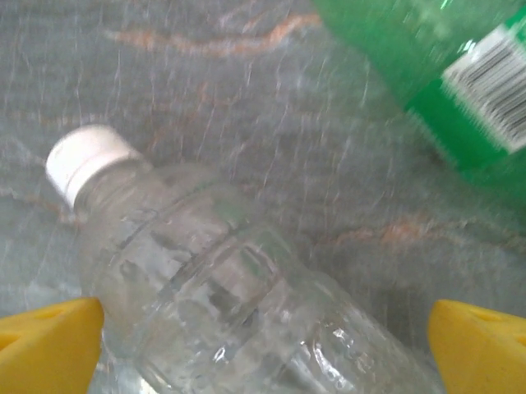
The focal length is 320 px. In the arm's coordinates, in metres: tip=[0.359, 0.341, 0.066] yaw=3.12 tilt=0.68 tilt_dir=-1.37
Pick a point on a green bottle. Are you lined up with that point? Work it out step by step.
Green bottle: at (449, 57)
Where the gripper would land if it went straight down: (267, 315)
Offset right in the image ≈ 0.056 m
Offset up in the image ≈ 0.074 m
Image right, in the arm's axes = (cos(yaw), sin(yaw)) = (cos(3.12), sin(3.12)) = (-1.000, 0.022)
Image up, in the arm's axes = (-sin(yaw), cos(yaw)) = (-0.022, -1.000)
Move = offset right · image right + offset up · image up = 0.056 · (-1.000, 0.022) + 0.074 · (-0.022, -1.000) = (-0.058, -0.073) m
Goal = tip + move = (0.359, 0.341) + (-0.058, -0.073) = (0.301, 0.268) m
Length of the move = √((-0.058)² + (-0.073)²) = 0.093 m
Lined up (within 0.02 m)? 0.093 ≥ 0.02, so no
